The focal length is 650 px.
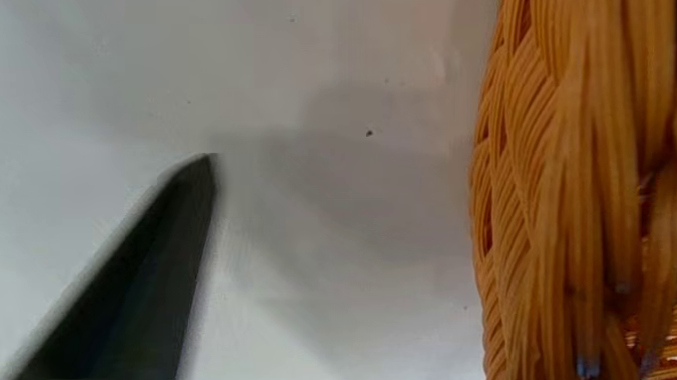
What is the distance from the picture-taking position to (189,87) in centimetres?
13.5

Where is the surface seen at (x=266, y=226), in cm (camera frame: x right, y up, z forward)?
(-1.7, -0.9, 15.7)

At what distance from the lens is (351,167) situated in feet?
0.50

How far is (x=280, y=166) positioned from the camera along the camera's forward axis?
149mm

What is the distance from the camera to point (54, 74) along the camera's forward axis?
12.9cm

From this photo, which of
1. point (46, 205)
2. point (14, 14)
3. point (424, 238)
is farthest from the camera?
point (424, 238)

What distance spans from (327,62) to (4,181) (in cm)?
7.1

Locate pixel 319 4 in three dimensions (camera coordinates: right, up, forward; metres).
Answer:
(-0.003, 0.037, 0.131)

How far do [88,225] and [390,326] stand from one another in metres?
0.08

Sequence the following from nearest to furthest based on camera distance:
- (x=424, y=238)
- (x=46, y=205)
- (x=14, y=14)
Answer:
(x=14, y=14) < (x=46, y=205) < (x=424, y=238)

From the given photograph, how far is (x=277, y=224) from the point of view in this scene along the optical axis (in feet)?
0.52

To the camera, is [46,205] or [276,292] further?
[276,292]

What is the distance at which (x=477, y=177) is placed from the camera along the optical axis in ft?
0.51

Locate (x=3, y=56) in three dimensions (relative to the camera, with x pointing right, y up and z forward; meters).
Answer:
(-0.062, 0.025, 0.126)

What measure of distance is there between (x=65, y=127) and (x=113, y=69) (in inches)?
0.62

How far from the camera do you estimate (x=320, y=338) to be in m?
0.18

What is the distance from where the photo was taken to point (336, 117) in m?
0.14

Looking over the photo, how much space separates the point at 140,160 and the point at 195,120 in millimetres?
15

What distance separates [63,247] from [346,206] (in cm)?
6.4

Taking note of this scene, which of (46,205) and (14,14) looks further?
(46,205)

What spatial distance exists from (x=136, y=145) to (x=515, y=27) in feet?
0.27

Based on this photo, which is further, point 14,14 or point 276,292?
point 276,292

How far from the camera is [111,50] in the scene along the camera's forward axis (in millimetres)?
129
